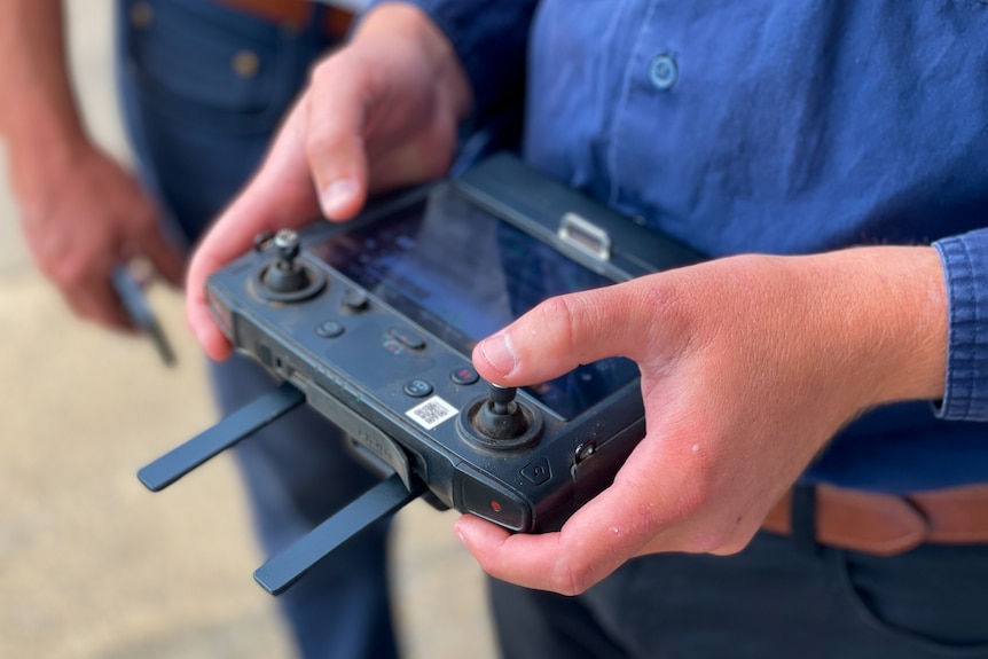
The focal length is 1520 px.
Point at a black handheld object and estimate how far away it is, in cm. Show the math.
Pixel: (422, 339)
Endpoints: (142, 472), (697, 257)
Size in pixels = √((697 - 142)² + (472 - 257)²) = 595 px
Actual size ≈ 18.7 cm
Distance = focal length × actual size / size in pixels = 1520 × 18.7 / 595 = 47.8 cm
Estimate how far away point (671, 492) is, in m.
0.412
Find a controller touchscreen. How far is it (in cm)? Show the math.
Pixel: (471, 283)
Endpoints: (336, 235), (636, 373)
Size in pixels = √((636 - 336)² + (373 - 235)²) = 330 px
Actual size ≈ 11.1 cm
Distance = focal length × actual size / size in pixels = 1520 × 11.1 / 330 = 51.1 cm
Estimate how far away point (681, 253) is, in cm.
50.1
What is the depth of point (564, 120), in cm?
52.9
